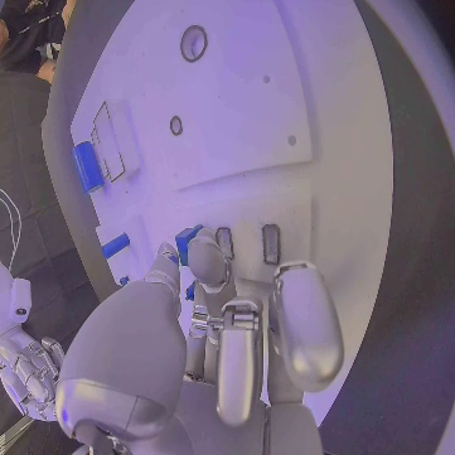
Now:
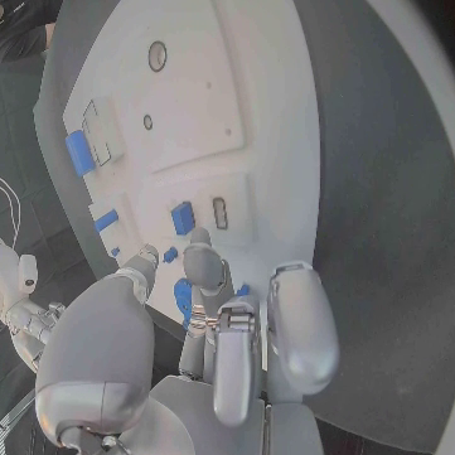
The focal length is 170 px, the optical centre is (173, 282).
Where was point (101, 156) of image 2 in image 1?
[112, 170]
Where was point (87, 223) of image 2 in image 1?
[93, 247]
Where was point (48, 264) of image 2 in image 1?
[50, 285]
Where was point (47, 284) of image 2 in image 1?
[48, 305]
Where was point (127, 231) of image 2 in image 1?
[140, 258]
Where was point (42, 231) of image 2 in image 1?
[46, 250]
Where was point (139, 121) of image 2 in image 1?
[164, 125]
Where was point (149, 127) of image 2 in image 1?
[177, 133]
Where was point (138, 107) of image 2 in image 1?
[163, 108]
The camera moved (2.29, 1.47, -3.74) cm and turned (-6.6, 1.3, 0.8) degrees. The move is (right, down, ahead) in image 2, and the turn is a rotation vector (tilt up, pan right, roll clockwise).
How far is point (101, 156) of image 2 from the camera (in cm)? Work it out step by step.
In image 1: (112, 170)
Lens distortion: too large to triangulate
Depth by eye ≈ 18.9 cm
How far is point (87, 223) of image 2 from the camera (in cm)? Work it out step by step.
In image 1: (93, 247)
Lens distortion: too large to triangulate
Depth by eye ≈ 44.2 cm
